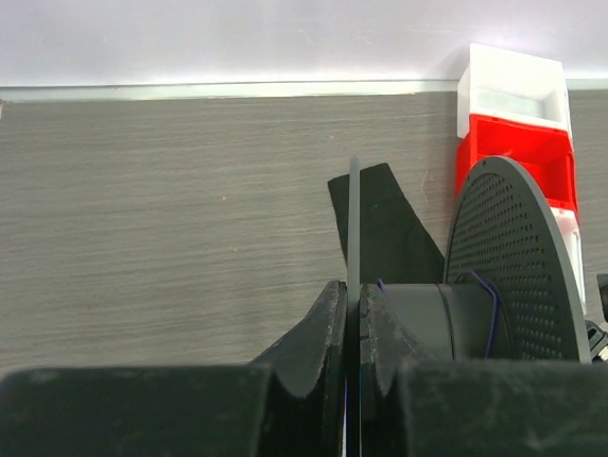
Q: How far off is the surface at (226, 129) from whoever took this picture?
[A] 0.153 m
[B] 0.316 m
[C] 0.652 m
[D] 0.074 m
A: [C]
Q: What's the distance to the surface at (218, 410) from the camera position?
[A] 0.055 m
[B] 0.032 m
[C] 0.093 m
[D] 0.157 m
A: [B]
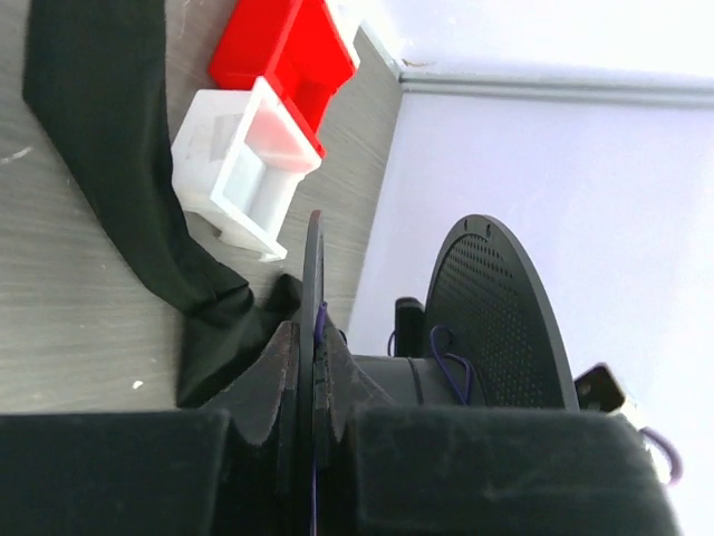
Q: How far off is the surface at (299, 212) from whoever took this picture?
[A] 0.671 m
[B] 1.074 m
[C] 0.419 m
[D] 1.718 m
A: [A]
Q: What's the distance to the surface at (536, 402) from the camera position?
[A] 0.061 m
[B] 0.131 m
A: [B]
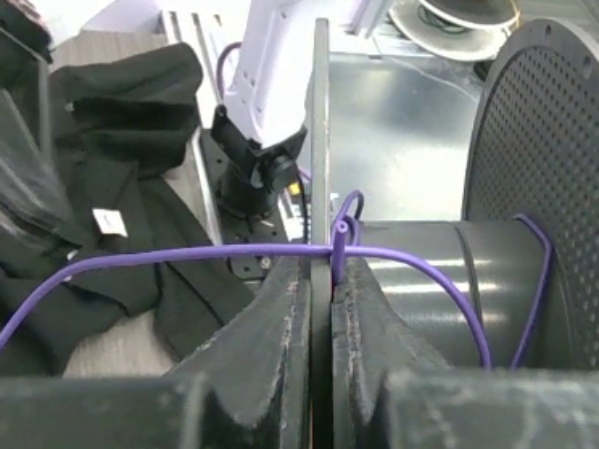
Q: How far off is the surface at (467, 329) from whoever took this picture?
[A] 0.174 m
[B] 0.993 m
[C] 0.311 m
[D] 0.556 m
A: [A]
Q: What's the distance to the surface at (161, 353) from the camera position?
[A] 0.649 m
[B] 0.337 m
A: [A]
